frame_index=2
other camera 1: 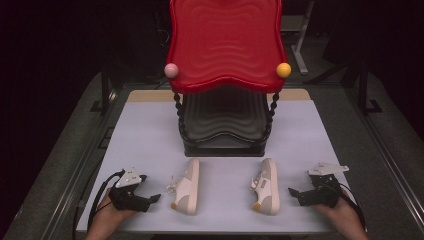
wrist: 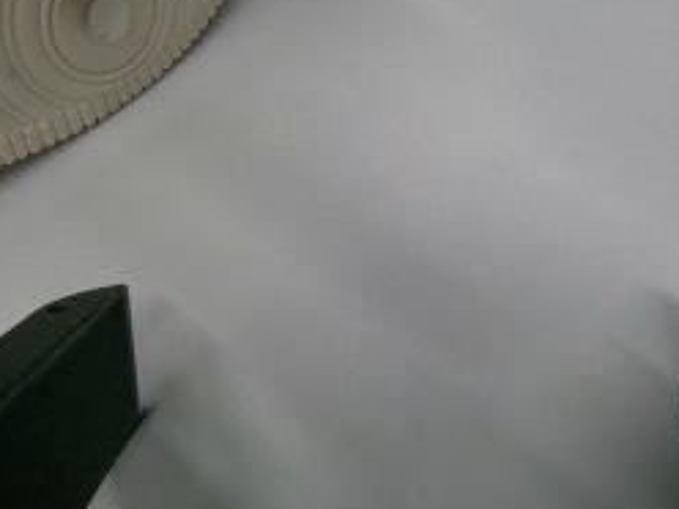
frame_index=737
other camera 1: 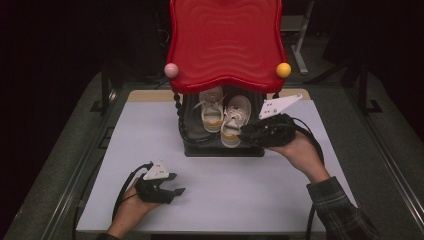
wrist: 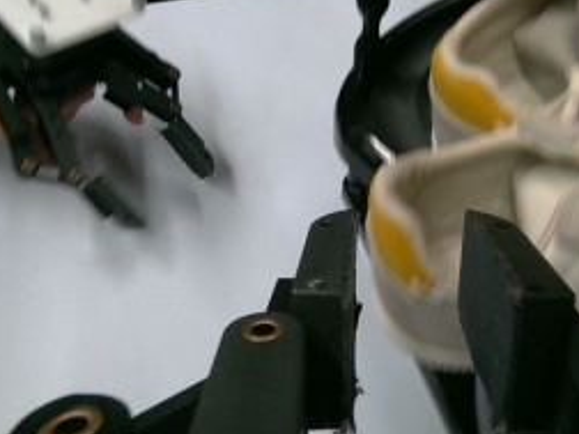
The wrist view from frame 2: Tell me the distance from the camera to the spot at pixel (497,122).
5.0 inches.
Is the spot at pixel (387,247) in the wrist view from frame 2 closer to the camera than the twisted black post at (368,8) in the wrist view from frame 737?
Yes.
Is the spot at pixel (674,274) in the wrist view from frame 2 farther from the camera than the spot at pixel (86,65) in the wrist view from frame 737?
No.
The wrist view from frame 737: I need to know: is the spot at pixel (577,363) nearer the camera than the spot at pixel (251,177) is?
Yes.
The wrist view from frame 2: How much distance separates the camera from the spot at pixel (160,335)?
4.2 inches.
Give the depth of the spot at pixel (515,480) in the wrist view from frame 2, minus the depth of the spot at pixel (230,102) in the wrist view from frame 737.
-12.8 inches.
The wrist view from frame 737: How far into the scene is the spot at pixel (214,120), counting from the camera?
16.0 inches.
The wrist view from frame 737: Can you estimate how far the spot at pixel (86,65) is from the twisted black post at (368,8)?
6.8 inches.
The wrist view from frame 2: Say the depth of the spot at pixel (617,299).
4.2 inches.
